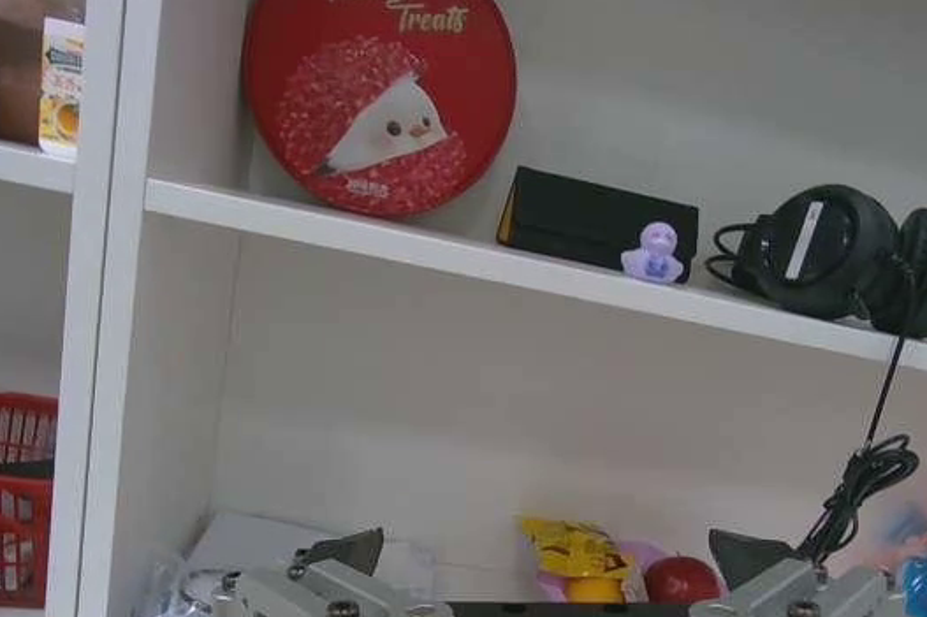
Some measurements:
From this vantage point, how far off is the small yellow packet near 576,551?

The small yellow packet near 576,551 sits about 0.659 meters away.

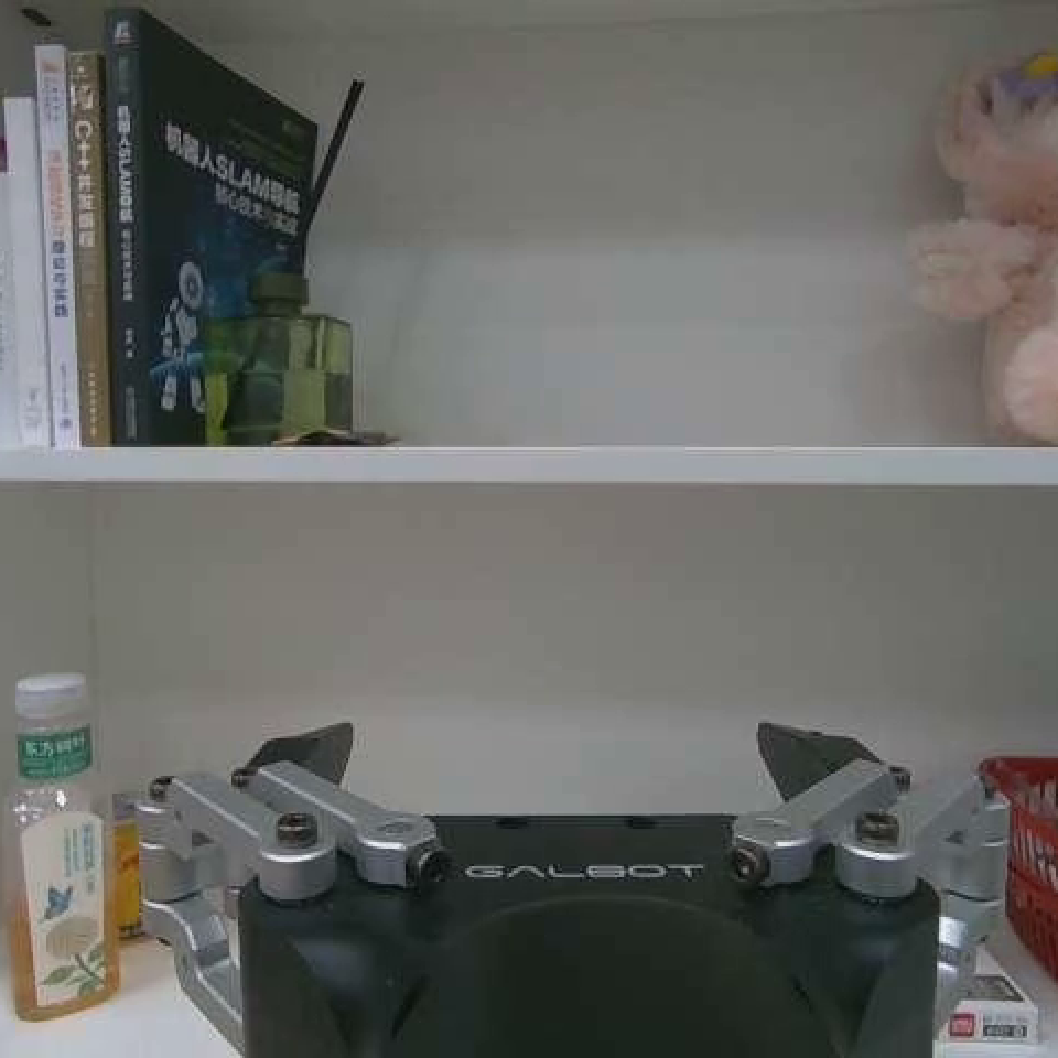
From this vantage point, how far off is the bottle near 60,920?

The bottle near 60,920 sits about 0.522 meters away.

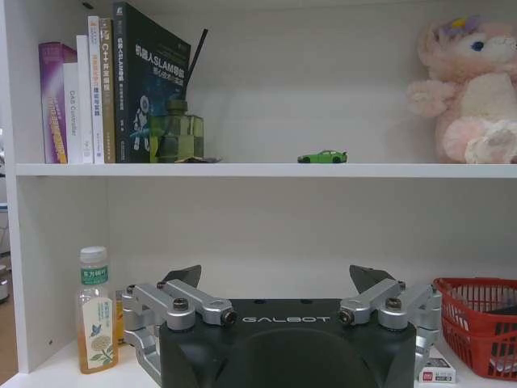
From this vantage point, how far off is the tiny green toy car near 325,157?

The tiny green toy car near 325,157 sits about 0.526 meters away.

